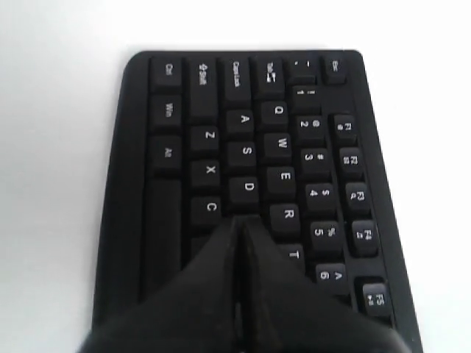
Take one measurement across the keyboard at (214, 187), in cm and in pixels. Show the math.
True size ≈ 14.4 cm
Edge pixels: (107, 178), (391, 202)
Size in pixels = sqrt((391 - 107)^2 + (202 - 178)^2) = 285 px
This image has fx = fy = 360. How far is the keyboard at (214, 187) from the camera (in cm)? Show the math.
Depth = focal length * true size / size in pixels = 360 * 14.4 / 285 = 18.2 cm
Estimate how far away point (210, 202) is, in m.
0.175
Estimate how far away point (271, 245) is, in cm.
9.6
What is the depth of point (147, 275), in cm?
16.3
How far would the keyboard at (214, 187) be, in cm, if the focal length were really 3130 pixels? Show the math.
Depth = focal length * true size / size in pixels = 3130 * 14.4 / 285 = 158.1 cm
